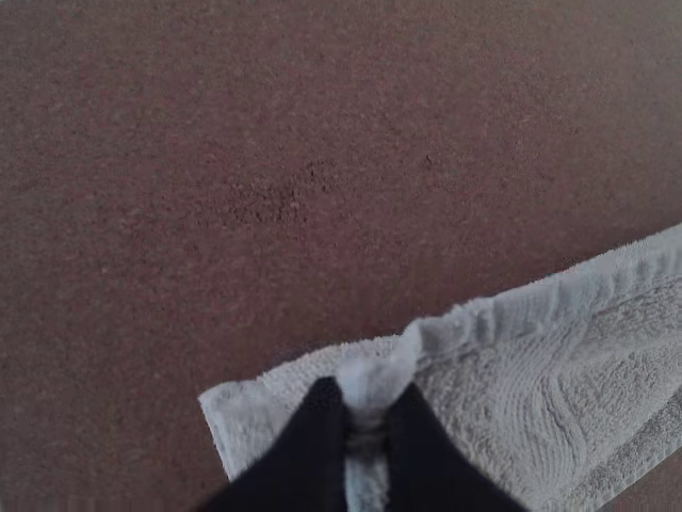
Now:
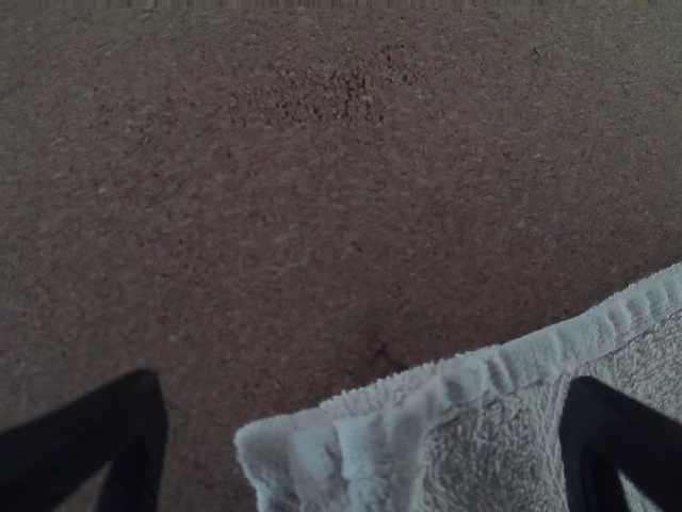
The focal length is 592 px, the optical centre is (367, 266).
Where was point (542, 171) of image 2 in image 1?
[427, 254]
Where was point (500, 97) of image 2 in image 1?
[395, 198]
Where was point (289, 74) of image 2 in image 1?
[238, 186]
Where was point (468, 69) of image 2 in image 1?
[370, 178]
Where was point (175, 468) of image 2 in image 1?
[160, 470]
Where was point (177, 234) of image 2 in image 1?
[160, 303]
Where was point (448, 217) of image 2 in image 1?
[352, 291]
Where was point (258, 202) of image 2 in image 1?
[216, 281]
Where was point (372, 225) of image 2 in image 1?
[297, 298]
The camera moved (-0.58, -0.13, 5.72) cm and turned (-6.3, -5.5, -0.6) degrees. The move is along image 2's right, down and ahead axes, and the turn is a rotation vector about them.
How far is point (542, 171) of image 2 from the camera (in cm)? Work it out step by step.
Match in image 1: (427, 254)
Lens distortion: too large to triangulate
Depth by eye ≈ 15.6 cm
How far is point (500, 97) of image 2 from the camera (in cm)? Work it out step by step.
Match in image 1: (395, 198)
Lens distortion: too large to triangulate
Depth by eye ≈ 15.5 cm
